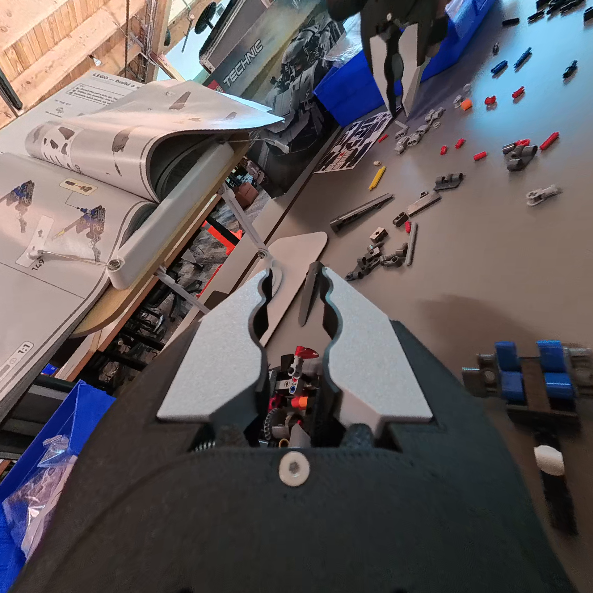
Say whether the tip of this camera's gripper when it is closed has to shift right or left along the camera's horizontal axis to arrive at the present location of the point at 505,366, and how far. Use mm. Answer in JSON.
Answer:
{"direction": "right", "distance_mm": 111}

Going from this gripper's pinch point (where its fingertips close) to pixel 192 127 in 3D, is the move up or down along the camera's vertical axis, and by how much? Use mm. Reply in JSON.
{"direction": "up", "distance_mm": 162}

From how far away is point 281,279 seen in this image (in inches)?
14.78

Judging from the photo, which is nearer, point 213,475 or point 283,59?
point 213,475

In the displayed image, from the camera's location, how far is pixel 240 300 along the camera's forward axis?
10.5 cm

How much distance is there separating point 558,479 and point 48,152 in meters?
0.484

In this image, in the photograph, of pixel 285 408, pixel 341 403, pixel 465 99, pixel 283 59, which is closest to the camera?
pixel 341 403

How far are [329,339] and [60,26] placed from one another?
21.483ft

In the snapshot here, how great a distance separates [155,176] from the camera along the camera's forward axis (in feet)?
0.834

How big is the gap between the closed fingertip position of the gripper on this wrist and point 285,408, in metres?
0.134

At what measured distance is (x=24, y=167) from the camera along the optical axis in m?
0.267

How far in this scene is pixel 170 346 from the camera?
0.271 feet

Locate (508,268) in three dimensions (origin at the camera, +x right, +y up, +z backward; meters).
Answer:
(0.147, 0.020, -0.173)

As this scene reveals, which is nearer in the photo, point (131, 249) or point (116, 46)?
point (131, 249)

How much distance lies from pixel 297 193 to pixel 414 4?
331 mm

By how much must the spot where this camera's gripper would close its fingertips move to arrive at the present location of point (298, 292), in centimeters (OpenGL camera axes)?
(0.2, -0.9, -18.4)

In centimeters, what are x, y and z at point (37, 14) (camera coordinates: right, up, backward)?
(-323.4, 351.6, -310.7)

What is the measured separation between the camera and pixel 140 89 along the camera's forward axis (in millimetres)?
369

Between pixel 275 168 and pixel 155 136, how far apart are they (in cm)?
40.4

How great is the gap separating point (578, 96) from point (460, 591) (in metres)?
0.351

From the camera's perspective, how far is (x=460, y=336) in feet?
0.554

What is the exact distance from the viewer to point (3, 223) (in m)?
0.253

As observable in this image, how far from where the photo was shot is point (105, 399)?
1.515 ft

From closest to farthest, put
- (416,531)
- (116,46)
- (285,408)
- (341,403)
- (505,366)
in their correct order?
(416,531)
(341,403)
(505,366)
(285,408)
(116,46)

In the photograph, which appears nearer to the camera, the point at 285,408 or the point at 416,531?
the point at 416,531

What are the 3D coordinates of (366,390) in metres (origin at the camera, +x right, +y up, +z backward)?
(0.019, -0.026, -0.068)

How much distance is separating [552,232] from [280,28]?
2.157 ft
